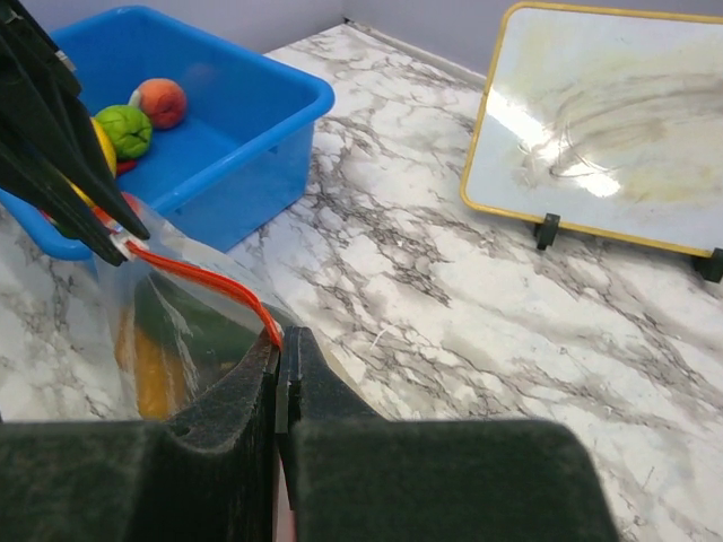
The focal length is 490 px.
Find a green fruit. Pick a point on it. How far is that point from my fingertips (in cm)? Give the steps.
Where the fingertips would meet: pixel (287, 334), depth ≈ 14.9 cm
Green fruit: pixel (124, 121), depth ≈ 59.4 cm
Forward = object depth - fingertip depth = 59.4 - 14.9 = 44.5 cm
Right of the fingertips ≈ -21.9 cm
Down from the fingertips ≈ -20.5 cm
Straight-line distance = √(forward² + right² + down²) = √(44.5² + (-21.9)² + (-20.5)²) = 53.7 cm
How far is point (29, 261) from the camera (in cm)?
53.1
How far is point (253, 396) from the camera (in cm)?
8.9
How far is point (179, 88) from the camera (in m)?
0.65
